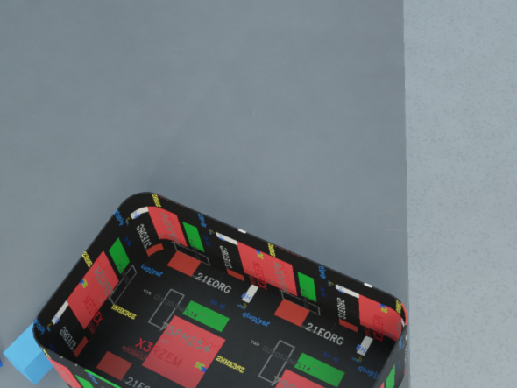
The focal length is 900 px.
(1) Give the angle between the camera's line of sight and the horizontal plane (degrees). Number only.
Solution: 55
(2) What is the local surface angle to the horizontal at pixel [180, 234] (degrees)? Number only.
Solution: 90
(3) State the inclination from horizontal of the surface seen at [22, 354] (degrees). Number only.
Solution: 0
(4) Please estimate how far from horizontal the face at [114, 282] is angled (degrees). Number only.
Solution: 90
